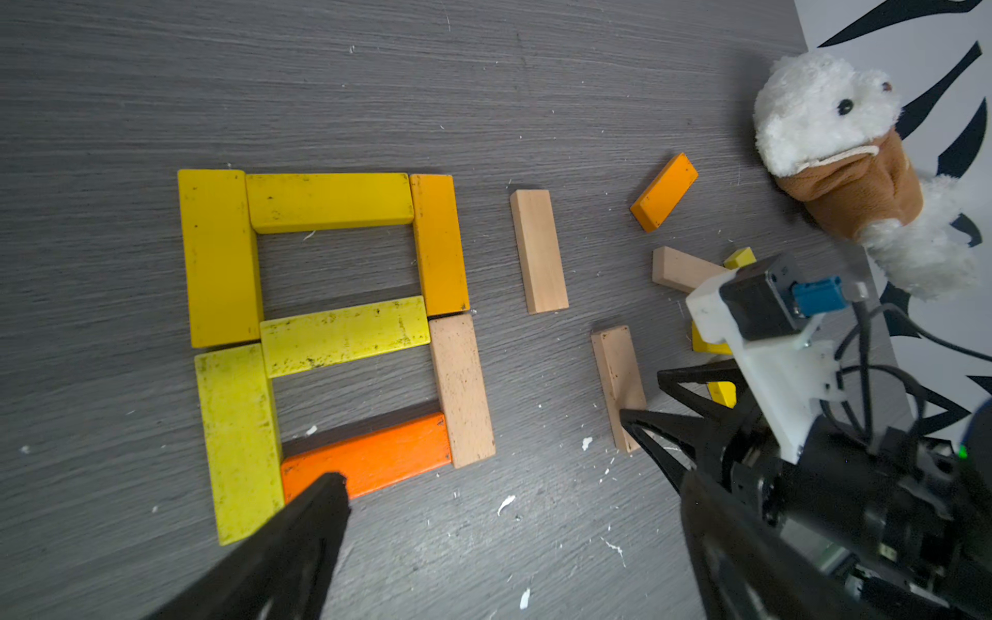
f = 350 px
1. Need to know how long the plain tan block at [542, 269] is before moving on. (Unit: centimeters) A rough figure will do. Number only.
9
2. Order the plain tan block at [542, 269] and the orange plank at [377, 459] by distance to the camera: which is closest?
orange plank
